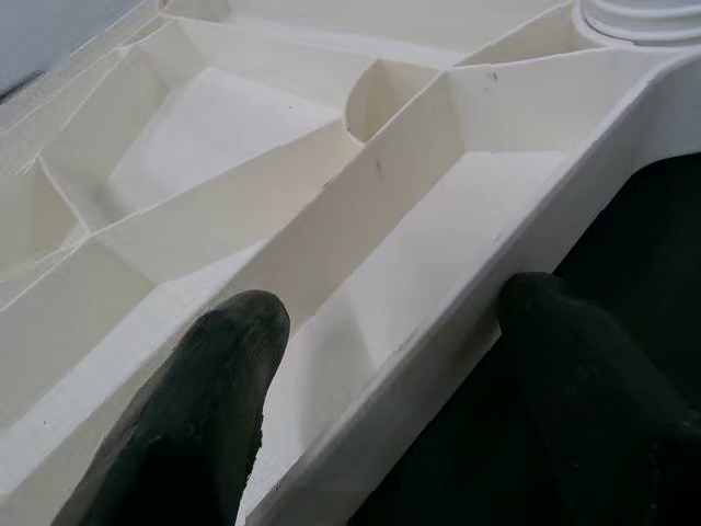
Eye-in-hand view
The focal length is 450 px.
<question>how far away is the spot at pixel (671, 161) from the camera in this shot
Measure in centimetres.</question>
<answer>About 12.5 cm.</answer>
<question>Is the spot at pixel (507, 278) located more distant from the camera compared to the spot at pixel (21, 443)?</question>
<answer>No.</answer>
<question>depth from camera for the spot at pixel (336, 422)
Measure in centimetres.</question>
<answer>About 8.0 cm.</answer>
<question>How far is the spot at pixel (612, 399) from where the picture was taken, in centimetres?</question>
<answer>About 6.1 cm.</answer>
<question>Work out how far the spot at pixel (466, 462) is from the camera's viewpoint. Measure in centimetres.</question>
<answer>About 9.9 cm.</answer>
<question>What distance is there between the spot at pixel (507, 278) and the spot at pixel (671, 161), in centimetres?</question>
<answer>About 7.2 cm.</answer>
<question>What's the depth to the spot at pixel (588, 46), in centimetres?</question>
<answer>About 12.1 cm.</answer>
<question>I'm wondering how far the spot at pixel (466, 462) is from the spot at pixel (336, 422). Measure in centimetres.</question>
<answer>About 3.9 cm.</answer>
